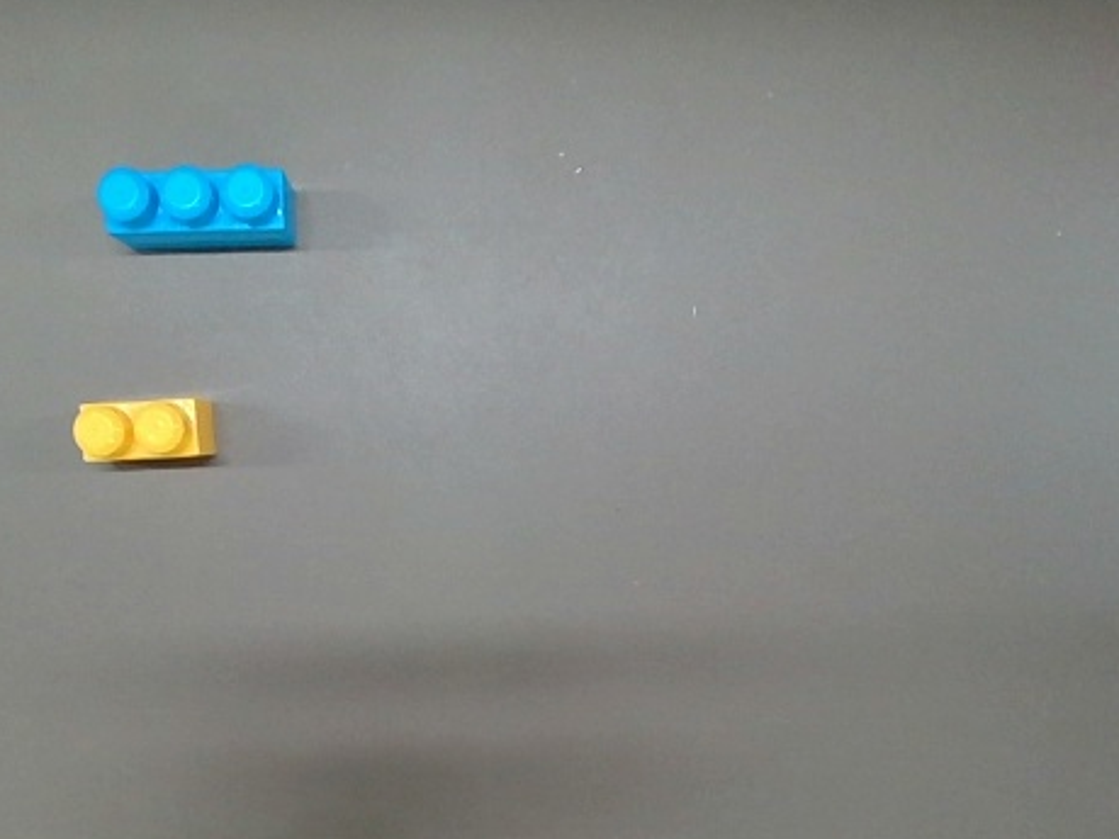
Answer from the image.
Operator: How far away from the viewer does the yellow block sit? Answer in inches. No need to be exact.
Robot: The depth is 19 inches.
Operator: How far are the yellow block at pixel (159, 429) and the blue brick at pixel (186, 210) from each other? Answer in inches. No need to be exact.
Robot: Close to 4 inches.
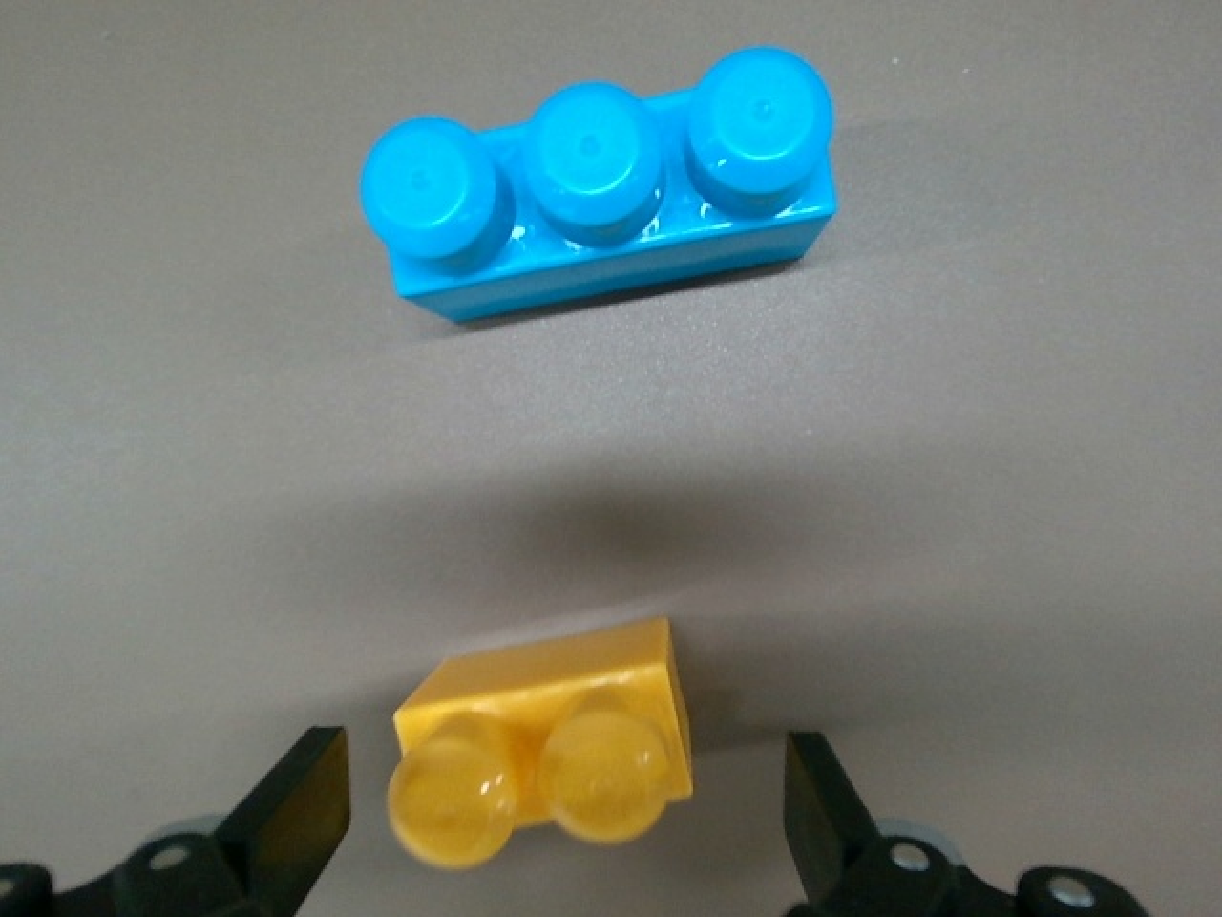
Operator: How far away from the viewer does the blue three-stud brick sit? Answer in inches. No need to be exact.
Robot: The depth is 5 inches.
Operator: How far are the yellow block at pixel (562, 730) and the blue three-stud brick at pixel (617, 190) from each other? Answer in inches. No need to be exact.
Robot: Close to 4 inches.
